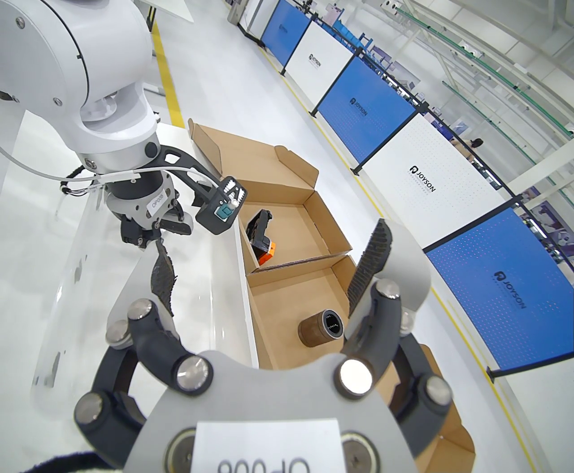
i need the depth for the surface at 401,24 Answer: It's about 3.78 m away.
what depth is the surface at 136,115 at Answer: Approximately 0.19 m.
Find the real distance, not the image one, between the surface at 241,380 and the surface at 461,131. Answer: 4.39 m or so.
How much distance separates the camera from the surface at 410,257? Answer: It's 0.09 m away.
